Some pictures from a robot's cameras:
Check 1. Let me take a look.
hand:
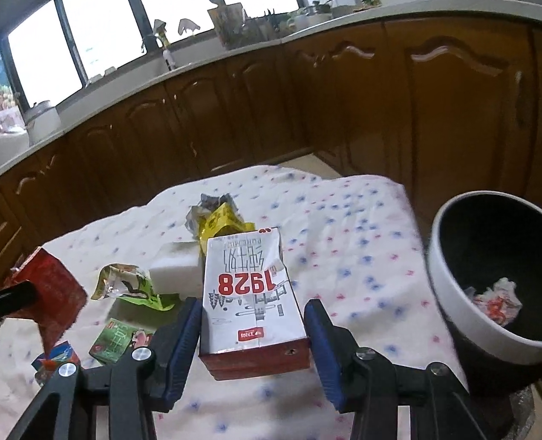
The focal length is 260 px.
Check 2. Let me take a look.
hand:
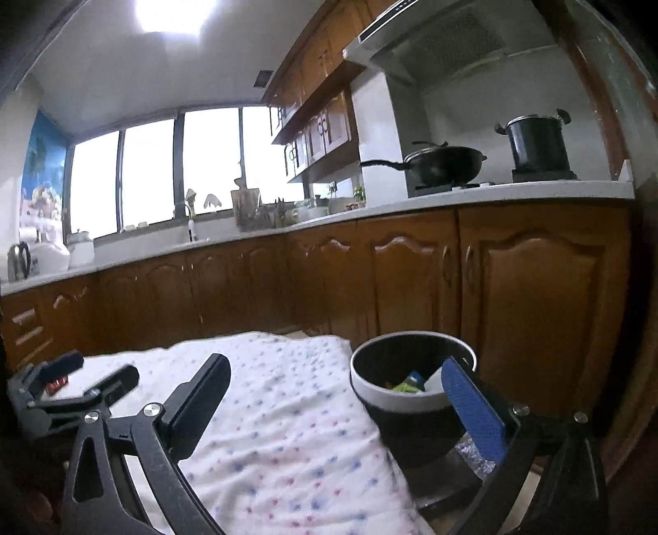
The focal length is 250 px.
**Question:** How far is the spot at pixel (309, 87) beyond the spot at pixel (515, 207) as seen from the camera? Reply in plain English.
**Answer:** The spot at pixel (309, 87) is farther by 35.8in.

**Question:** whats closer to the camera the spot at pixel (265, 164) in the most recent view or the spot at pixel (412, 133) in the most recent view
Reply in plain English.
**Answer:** The spot at pixel (412, 133) in the most recent view, I think.

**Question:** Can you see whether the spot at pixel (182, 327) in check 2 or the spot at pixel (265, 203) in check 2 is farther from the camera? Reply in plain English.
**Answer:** I'd go with the spot at pixel (265, 203) in check 2.

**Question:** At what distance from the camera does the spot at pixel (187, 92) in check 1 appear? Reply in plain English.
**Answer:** Approximately 51.9in.

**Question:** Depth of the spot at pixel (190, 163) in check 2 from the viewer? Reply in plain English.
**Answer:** Its depth is about 78.0in.

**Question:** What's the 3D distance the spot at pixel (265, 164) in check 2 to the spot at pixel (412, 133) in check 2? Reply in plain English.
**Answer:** Somewhere around 67.5in.

